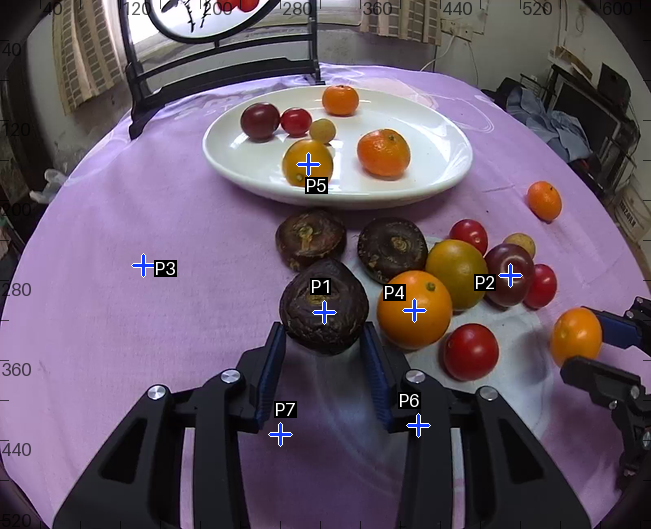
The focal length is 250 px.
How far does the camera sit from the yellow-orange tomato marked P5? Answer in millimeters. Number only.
148

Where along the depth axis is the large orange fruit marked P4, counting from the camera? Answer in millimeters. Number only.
99

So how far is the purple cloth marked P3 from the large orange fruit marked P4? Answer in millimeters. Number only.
177

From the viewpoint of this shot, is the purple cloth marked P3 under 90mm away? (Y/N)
N

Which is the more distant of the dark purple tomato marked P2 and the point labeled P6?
dark purple tomato marked P2

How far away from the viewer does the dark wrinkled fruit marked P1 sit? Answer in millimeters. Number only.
111

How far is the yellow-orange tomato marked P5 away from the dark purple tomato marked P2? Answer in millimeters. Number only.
140

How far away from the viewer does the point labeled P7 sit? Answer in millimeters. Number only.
97

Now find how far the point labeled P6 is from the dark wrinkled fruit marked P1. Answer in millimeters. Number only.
66

